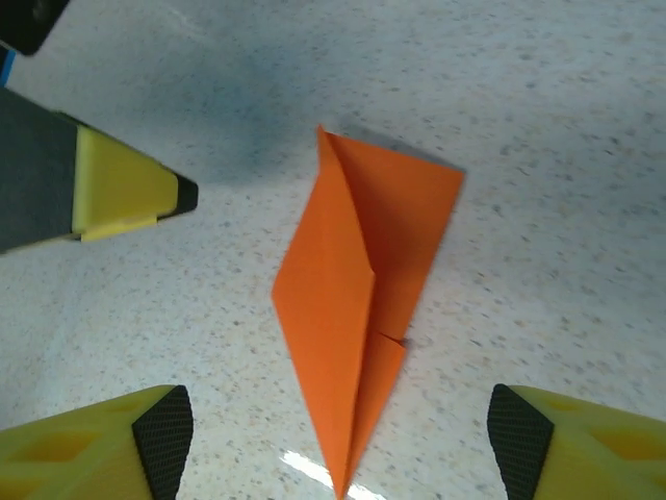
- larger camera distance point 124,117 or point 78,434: point 124,117
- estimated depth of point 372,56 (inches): 11
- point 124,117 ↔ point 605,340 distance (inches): 17
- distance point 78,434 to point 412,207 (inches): 8
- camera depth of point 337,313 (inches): 9
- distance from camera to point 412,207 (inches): 9
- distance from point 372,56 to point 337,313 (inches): 7
